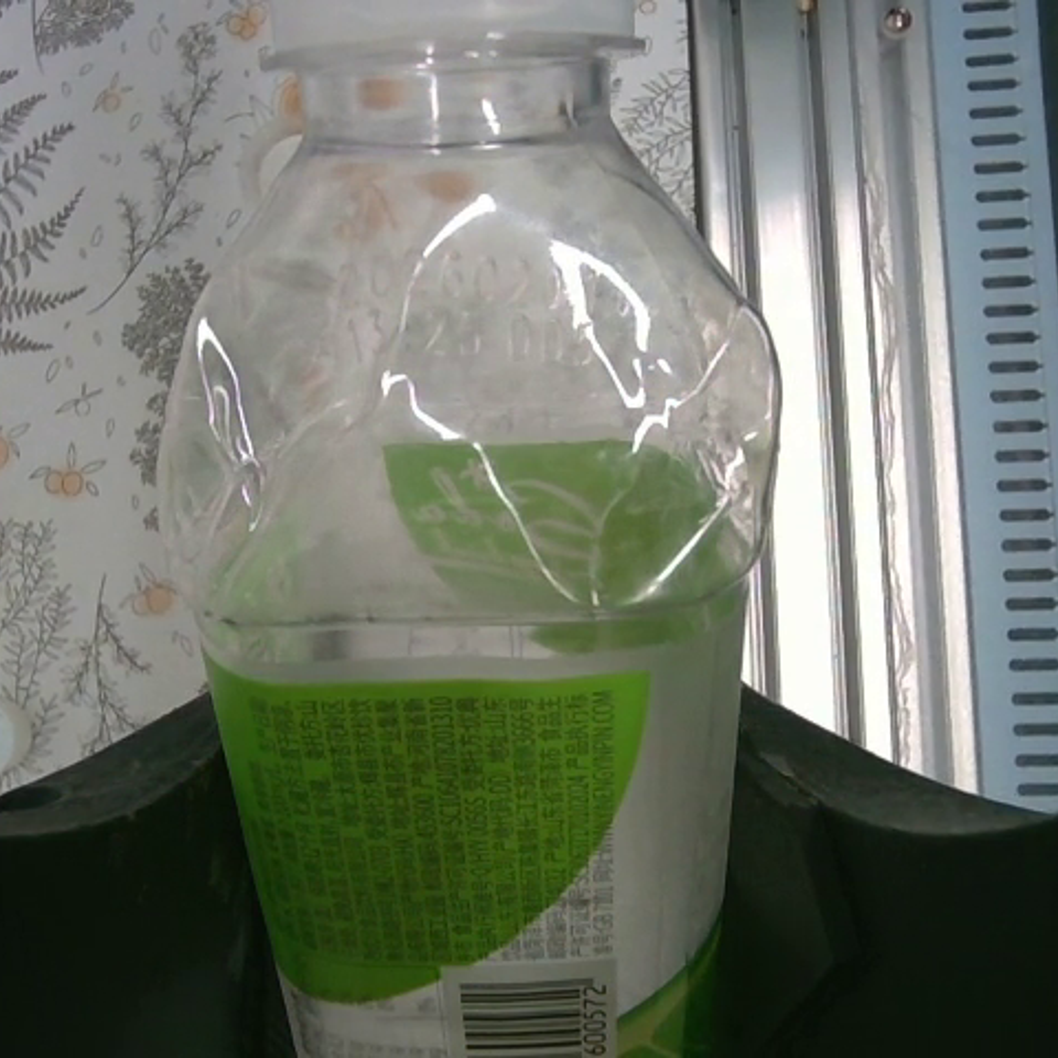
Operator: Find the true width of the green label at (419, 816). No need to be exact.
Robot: Looks like 3cm.
